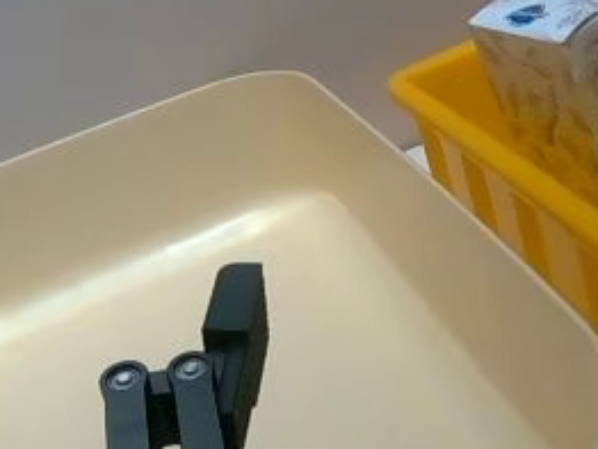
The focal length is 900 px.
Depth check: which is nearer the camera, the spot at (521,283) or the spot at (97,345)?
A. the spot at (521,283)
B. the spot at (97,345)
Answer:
A. the spot at (521,283)
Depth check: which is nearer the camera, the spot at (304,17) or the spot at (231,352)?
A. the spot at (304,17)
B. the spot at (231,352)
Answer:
B. the spot at (231,352)
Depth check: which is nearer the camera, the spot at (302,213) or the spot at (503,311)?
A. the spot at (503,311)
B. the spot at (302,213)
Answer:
A. the spot at (503,311)
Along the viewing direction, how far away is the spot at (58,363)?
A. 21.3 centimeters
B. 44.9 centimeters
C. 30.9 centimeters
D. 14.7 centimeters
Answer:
B. 44.9 centimeters
